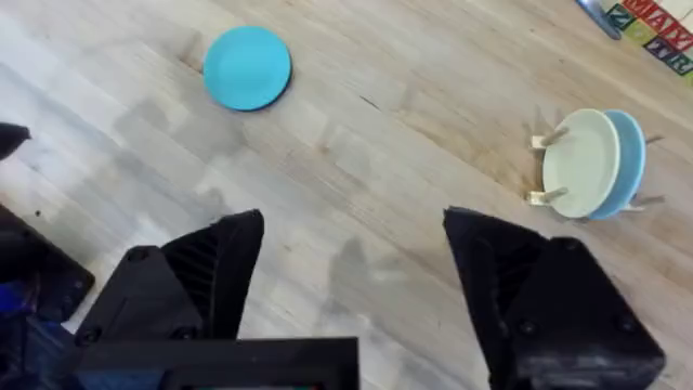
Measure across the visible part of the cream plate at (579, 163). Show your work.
Actual size ≈ 11.5 cm
Edge pixels: (557, 212), (605, 115)
Size in the image = √((605 - 557)² + (212 - 115)²) = 108 px
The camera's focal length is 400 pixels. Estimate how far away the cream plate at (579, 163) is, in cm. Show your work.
Distance from the camera = focal length · actual size / size in the image = 400 · 11.5 / 108 = 42.6 cm
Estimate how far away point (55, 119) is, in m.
0.531
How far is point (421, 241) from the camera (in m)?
0.481
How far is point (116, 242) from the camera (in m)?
0.504
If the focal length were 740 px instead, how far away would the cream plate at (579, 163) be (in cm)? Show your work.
Distance from the camera = focal length · actual size / size in the image = 740 · 11.5 / 108 = 78.8 cm
